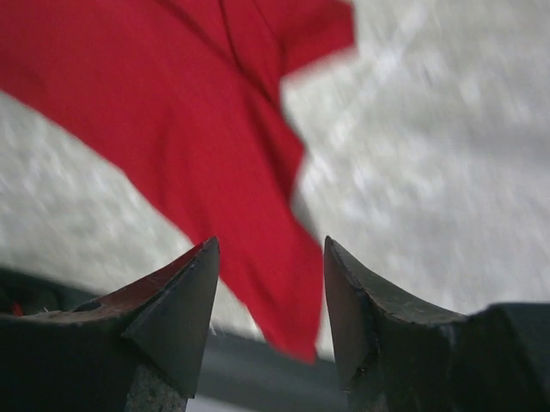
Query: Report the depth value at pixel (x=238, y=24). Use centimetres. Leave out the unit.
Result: 28.2
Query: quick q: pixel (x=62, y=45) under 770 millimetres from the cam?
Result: yes
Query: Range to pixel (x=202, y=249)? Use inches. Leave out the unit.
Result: 5.1
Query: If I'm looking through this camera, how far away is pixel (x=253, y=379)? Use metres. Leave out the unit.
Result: 0.411
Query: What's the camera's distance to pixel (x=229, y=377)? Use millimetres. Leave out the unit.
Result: 418
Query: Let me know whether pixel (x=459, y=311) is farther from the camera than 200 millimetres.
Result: yes
